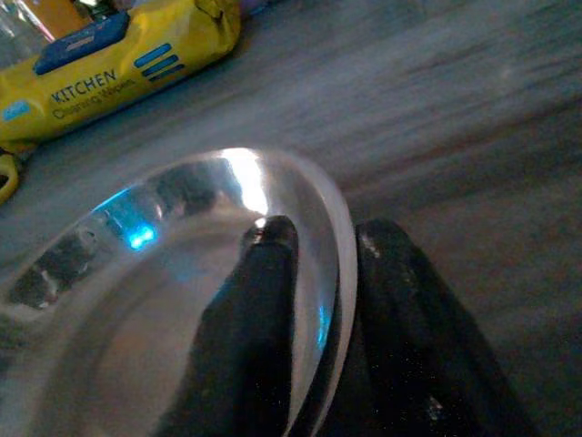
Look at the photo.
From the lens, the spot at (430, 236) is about 0.109 meters away.
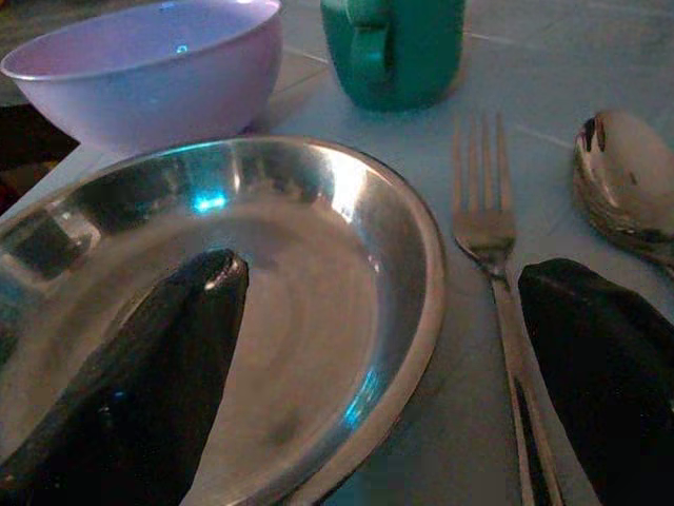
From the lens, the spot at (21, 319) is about 0.150 meters away.
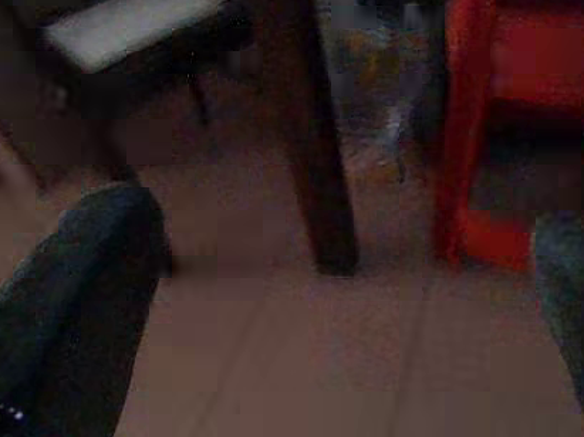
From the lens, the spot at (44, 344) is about 0.064 meters away.
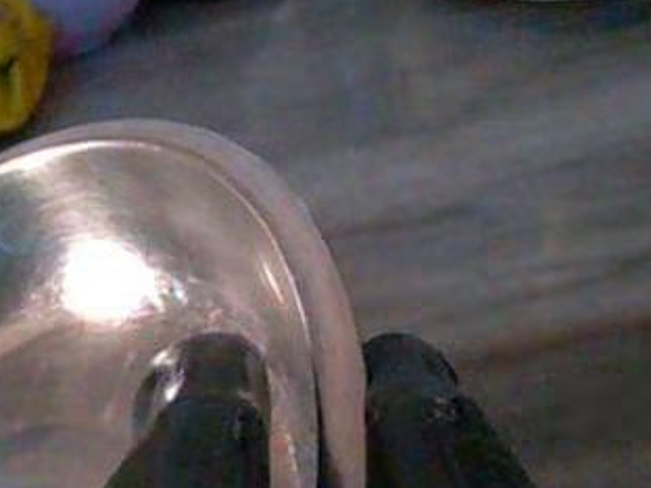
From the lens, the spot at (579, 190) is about 0.230 meters away.
